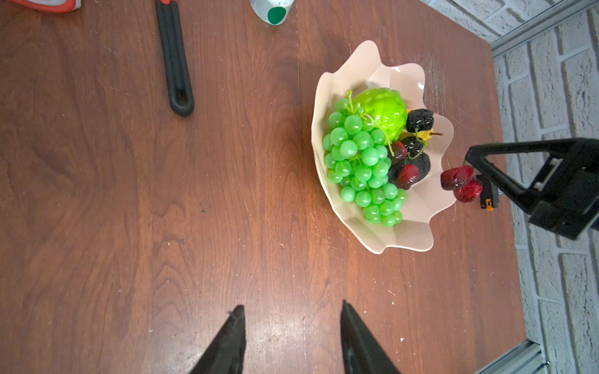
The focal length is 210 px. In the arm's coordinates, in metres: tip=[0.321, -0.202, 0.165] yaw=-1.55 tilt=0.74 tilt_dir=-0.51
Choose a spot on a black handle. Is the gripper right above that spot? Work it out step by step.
Black handle: pixel (175, 82)
Going straight down, the gripper lands at: (233, 264)
Offset right in the image ~ -0.066 m
Offset up in the image ~ 0.172 m
Image right, in the arm's axes = (cos(yaw), sin(yaw)) = (cos(-1.55), sin(-1.55)) = (0.021, -1.000)
Image up, in the arm's axes = (-sin(yaw), cos(yaw)) = (1.000, 0.021)
Move = offset right * image right + offset up * image up = -0.066 * (0.021, -1.000) + 0.172 * (1.000, 0.021) = (0.171, 0.070) m
New position = tip + move = (0.321, -0.202) + (0.171, 0.070) = (0.492, -0.132) m
Distance to move = sqrt(0.171**2 + 0.070**2) = 0.185 m
Lined up (within 0.02 m)? 0.185 >= 0.02, so no
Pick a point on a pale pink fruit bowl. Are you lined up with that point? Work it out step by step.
Pale pink fruit bowl: pixel (362, 73)
Going straight down, the gripper lands at: (233, 264)
Offset right in the image ~ 0.151 m
Offset up in the image ~ 0.229 m
Image right, in the arm's axes = (cos(yaw), sin(yaw)) = (cos(-1.55), sin(-1.55)) = (0.021, -1.000)
Image up, in the arm's axes = (-sin(yaw), cos(yaw)) = (1.000, 0.021)
Move = offset right * image right + offset up * image up = 0.151 * (0.021, -1.000) + 0.229 * (1.000, 0.021) = (0.232, -0.146) m
New position = tip + move = (0.321, -0.202) + (0.232, -0.146) = (0.553, -0.348) m
Distance to move = sqrt(0.232**2 + (-0.146)**2) = 0.274 m
Lined up (within 0.02 m)? 0.274 >= 0.02, so no
